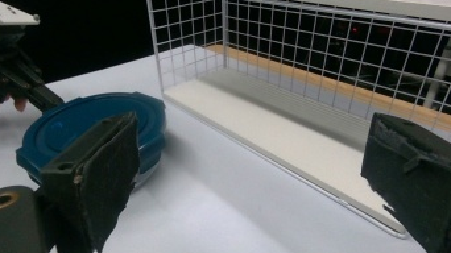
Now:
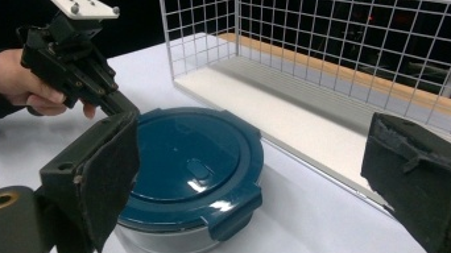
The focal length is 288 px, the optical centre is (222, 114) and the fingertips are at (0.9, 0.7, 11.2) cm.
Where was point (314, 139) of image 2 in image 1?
[298, 148]
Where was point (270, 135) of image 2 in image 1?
[255, 144]
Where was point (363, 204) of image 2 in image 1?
[345, 211]
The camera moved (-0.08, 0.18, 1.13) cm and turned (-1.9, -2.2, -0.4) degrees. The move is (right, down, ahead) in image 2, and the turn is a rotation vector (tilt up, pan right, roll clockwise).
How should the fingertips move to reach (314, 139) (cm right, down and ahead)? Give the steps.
Same point in image 1: (298, 148)
Lens distortion: small
With the camera's turn undone = (298, 148) rotated by (1.9, 2.2, 0.4) degrees = (309, 139)
Disparity in x = 309 - 314 = -5 px, too small to triangulate
Estimated depth ≈ 34.2 cm
Right of the camera = (x - centre x) · depth / focal length = (314 - 222) · 34.2 / 288 = 10.9 cm
Down from the camera = (y - centre y) · depth / focal length = (139 - 114) · 34.2 / 288 = 3.0 cm
From the fingertips = (right, down, depth) - fingertips = (10.9, 3.0, 34.2) - (0.9, 0.7, 11.2) = (10.0, 2.3, 23.0) cm
Between the fingers? no
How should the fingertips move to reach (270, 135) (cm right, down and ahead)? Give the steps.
Same point in image 1: (255, 144)
Lens distortion: small
With the camera's turn undone = (255, 144) rotated by (1.9, 2.2, 0.4) degrees = (266, 135)
Disparity in x = 266 - 270 = -4 px, too small to triangulate
Estimated depth ≈ 35.2 cm
Right of the camera = (x - centre x) · depth / focal length = (270 - 222) · 35.2 / 288 = 5.9 cm
Down from the camera = (y - centre y) · depth / focal length = (135 - 114) · 35.2 / 288 = 2.6 cm
From the fingertips = (right, down, depth) - fingertips = (5.9, 2.6, 35.2) - (0.9, 0.7, 11.2) = (5.0, 1.9, 24.0) cm
Between the fingers? no
